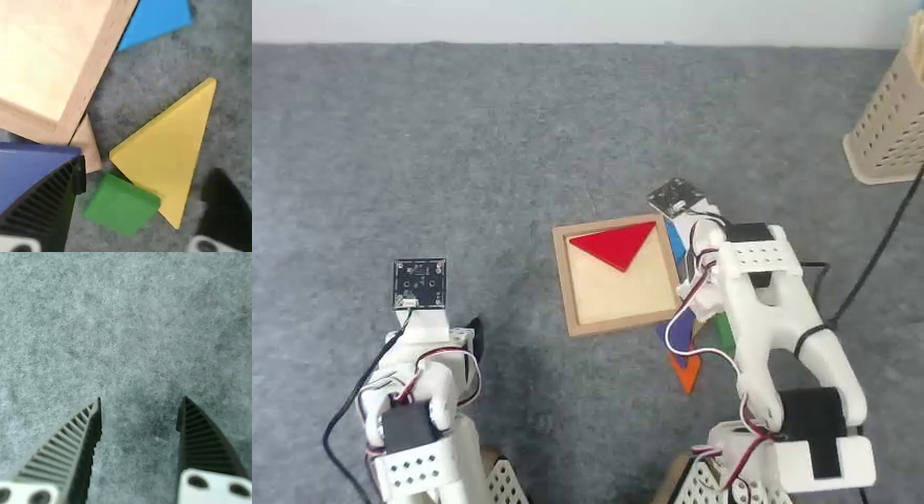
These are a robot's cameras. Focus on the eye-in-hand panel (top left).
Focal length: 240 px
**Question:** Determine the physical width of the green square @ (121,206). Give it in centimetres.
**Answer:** 4 cm

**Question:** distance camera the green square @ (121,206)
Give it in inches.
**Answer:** 6 in

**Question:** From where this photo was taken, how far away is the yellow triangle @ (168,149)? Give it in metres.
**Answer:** 0.13 m

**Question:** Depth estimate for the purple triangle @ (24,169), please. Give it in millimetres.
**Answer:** 124 mm

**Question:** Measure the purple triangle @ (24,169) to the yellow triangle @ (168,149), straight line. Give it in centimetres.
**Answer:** 8 cm

